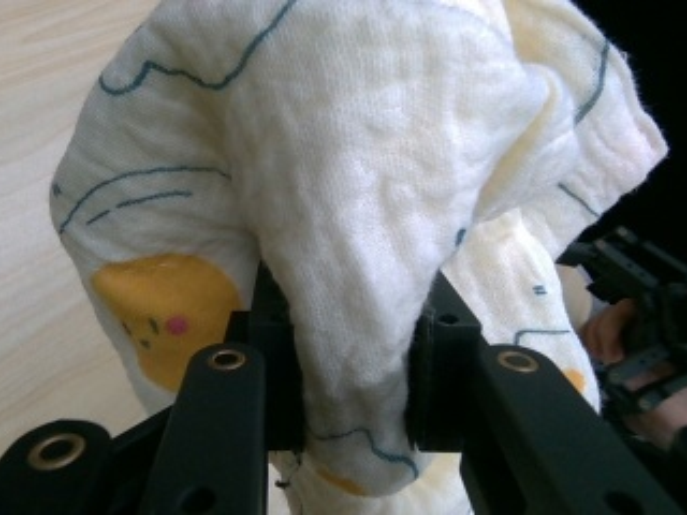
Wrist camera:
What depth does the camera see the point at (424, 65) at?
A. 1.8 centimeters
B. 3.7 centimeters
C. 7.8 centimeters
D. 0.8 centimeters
C. 7.8 centimeters
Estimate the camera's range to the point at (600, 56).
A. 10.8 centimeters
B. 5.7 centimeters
A. 10.8 centimeters
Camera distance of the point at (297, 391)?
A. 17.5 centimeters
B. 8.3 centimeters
B. 8.3 centimeters
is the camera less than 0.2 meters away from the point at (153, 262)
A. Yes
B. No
A. Yes
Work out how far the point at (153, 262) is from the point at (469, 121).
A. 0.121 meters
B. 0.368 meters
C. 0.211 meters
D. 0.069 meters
D. 0.069 meters
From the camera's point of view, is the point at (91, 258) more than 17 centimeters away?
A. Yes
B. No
B. No
